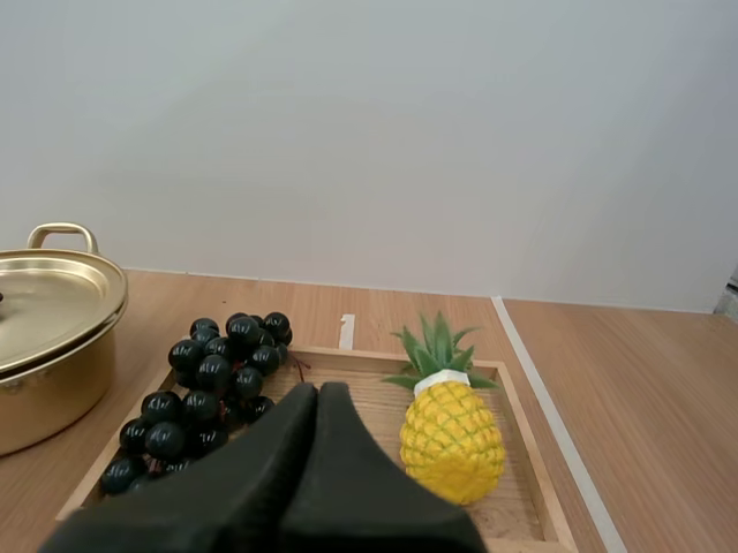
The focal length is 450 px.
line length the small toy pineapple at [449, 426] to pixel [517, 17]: 347 millimetres
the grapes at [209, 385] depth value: 268 millimetres
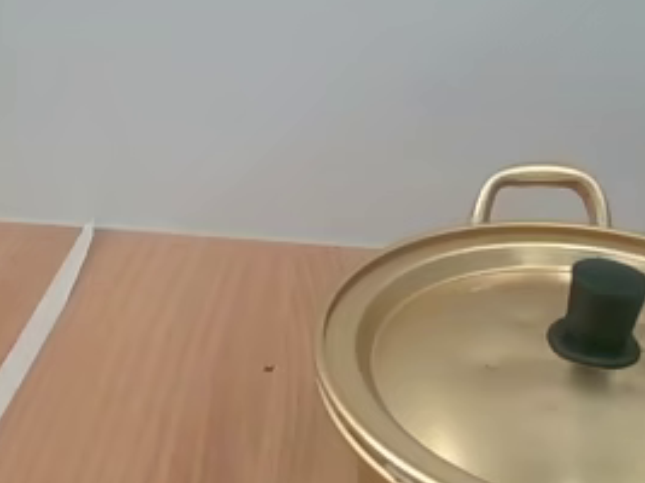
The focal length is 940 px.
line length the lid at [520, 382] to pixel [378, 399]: 42 millimetres
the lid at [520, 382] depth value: 269 millimetres
